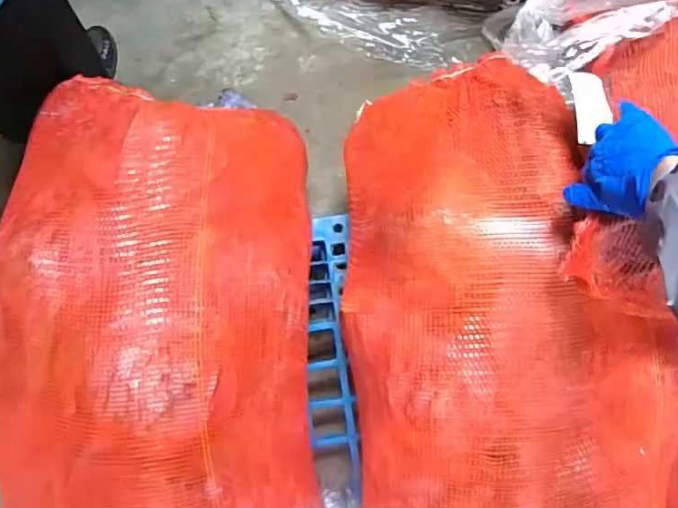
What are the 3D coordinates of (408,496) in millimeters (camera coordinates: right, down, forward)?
(79, 273, 588)

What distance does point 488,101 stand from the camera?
1.993 ft

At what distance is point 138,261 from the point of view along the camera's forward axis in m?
0.498

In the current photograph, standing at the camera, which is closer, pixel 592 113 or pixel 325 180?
pixel 592 113

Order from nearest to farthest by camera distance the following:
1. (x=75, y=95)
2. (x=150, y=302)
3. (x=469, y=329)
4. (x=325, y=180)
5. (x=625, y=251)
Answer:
(x=625, y=251) → (x=150, y=302) → (x=469, y=329) → (x=75, y=95) → (x=325, y=180)

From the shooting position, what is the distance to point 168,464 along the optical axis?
1.557 ft

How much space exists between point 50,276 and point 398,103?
0.460 meters

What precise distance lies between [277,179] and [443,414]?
324mm

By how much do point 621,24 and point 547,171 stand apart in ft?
0.592

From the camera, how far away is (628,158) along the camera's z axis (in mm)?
396

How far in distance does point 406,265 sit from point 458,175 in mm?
109

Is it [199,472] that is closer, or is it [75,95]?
[199,472]

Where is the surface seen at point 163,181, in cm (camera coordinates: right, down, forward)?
(-17.2, -7.3, 53.0)

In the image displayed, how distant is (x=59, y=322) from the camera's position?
0.486m

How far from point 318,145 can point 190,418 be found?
56.3cm

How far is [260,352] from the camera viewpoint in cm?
57.1

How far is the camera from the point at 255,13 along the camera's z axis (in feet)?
2.995

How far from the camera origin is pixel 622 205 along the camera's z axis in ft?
1.324

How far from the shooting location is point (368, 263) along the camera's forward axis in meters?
0.635

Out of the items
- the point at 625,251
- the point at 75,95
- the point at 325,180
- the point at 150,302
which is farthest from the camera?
the point at 325,180

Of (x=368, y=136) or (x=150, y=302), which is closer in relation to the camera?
(x=150, y=302)

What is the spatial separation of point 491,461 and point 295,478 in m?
0.218

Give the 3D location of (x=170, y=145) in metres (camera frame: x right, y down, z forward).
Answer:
(-0.168, -0.110, 0.539)
